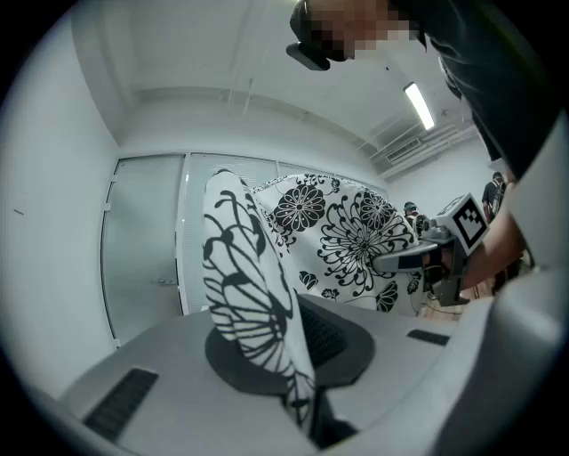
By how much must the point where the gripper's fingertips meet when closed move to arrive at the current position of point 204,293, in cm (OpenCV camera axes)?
(-75.1, 54.6, 93.6)

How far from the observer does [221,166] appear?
131.4 centimetres

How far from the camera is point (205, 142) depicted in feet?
4.08

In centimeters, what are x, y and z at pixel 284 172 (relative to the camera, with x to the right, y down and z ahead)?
(-1.7, -74.4, 171.6)

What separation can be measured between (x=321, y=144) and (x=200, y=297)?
2.87 meters

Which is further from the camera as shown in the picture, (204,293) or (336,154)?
(336,154)

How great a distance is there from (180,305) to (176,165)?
135.7 cm

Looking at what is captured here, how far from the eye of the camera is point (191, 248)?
3.500 feet

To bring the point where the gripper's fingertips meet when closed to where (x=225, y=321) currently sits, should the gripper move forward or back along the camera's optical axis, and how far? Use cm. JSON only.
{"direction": "back", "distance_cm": 5.7}

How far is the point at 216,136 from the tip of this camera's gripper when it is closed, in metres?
1.85

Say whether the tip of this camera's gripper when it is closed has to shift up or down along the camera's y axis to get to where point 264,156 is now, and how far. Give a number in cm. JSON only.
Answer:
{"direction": "up", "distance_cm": 97.7}

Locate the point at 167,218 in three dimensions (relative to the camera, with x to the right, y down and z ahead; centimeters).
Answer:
(-108.2, -8.5, 100.0)

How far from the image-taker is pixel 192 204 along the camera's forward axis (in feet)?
3.68

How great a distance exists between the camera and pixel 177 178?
1.08 m

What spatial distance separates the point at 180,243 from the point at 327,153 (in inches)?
103.14

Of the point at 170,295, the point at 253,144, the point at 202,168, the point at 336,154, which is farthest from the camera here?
the point at 336,154

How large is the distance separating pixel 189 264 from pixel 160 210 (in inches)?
22.83

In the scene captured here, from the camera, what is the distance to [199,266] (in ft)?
3.52

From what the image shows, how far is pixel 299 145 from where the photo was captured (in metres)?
1.95

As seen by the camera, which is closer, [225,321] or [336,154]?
[225,321]

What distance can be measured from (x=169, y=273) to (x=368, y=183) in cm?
385.1

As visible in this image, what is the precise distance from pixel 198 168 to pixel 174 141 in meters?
0.47

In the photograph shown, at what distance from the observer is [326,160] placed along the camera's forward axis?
7.233 feet

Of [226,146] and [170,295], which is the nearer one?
[170,295]

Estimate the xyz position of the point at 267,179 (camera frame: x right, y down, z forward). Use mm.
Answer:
(-220, -587, 1563)

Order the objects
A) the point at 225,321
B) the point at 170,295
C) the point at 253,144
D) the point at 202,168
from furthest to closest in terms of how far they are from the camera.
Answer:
the point at 253,144 > the point at 202,168 > the point at 170,295 > the point at 225,321

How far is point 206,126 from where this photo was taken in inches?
49.46
